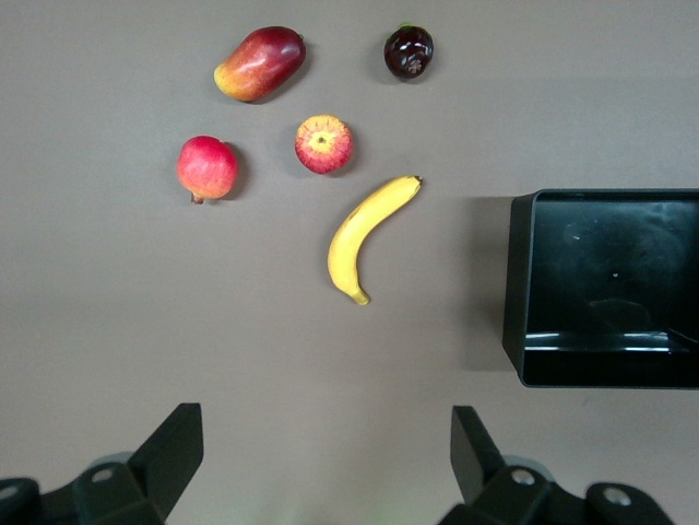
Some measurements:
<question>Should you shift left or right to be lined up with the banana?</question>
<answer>right</answer>
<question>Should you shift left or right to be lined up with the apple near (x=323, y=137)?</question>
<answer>left</answer>
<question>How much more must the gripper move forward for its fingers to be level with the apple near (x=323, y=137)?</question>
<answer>37.0 cm.</answer>
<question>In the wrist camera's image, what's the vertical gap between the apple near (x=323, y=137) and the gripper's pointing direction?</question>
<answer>Move 18.9 cm up.</answer>
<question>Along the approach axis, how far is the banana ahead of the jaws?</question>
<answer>40.1 cm ahead.</answer>
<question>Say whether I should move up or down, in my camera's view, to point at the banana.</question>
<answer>Nudge it up.</answer>
